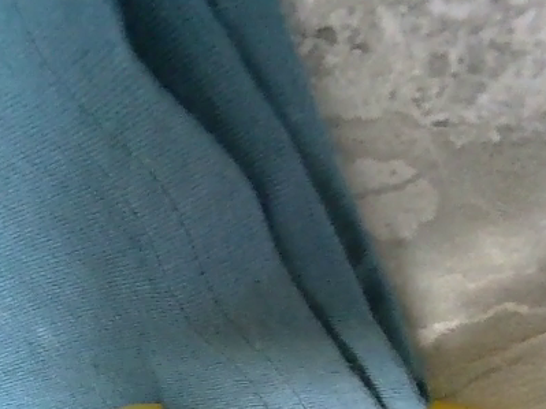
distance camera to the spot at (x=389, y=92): 0.063 m
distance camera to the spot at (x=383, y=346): 0.078 m
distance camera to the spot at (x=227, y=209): 0.072 m
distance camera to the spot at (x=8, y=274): 0.083 m
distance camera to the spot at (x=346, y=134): 0.067 m
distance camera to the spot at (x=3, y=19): 0.065 m
